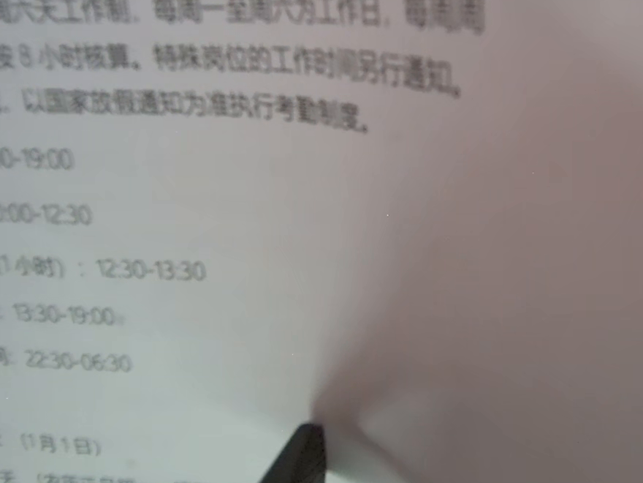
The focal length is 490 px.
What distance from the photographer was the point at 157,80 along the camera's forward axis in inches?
3.30

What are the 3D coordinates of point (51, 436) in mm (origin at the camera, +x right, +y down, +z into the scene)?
(-52, 36, 121)

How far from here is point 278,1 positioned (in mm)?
73

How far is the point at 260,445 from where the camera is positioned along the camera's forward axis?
112 mm

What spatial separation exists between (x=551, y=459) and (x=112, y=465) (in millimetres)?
90

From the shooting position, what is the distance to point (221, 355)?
0.105 m

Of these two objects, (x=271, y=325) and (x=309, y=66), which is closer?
(x=309, y=66)

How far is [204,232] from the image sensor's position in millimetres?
94

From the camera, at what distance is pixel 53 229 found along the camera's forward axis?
3.97 inches

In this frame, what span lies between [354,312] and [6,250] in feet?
0.210

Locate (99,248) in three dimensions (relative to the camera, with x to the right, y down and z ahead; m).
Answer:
(-0.038, 0.000, 0.100)

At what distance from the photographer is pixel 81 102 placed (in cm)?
8.9

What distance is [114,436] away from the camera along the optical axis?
118 millimetres

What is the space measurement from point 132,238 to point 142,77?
0.028 metres

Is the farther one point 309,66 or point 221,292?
point 221,292

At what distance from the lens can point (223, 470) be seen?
4.56 inches

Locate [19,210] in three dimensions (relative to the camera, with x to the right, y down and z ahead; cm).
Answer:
(-5.1, -0.6, 10.1)
